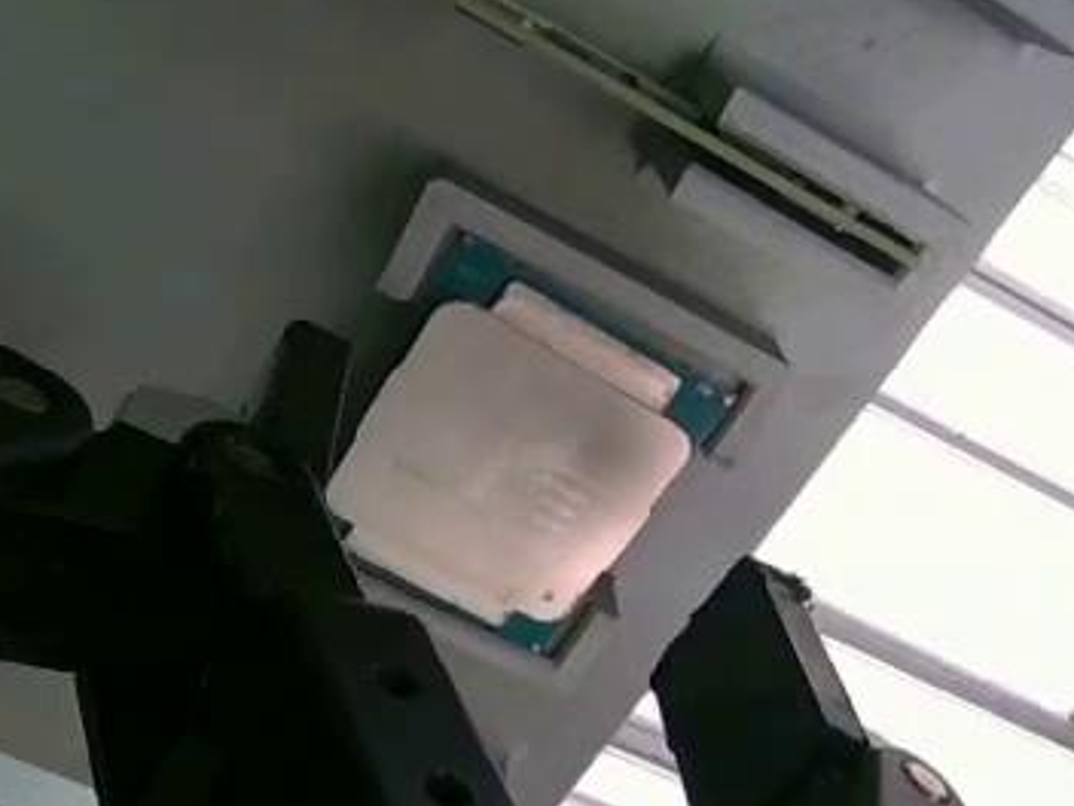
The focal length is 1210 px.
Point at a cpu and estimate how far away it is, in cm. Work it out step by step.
Position in the image: (514, 471)
Edges: (430, 596), (595, 324)
Size in the image = sqrt((595 - 430)^2 + (596 - 324)^2) = 318 px
Physical size: about 4.9 cm
Distance = focal length * physical size / size in the image = 1210 * 4.9 / 318 = 18.6 cm
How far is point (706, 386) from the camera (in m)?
0.17
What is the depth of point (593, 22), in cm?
15.8
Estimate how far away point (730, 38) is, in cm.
15.8
